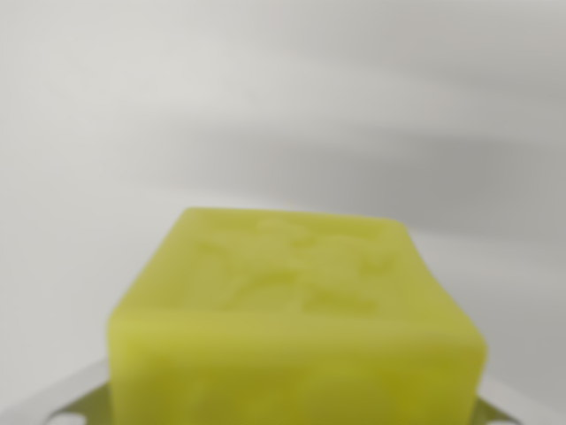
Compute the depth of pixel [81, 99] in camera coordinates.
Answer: 253 millimetres
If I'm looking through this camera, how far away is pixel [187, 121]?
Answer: 255 millimetres
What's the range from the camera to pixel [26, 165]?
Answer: 263 millimetres
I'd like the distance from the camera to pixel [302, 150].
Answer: 258 millimetres
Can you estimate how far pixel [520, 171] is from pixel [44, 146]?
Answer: 274 millimetres
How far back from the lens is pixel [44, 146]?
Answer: 260 millimetres
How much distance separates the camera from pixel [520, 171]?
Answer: 259 millimetres
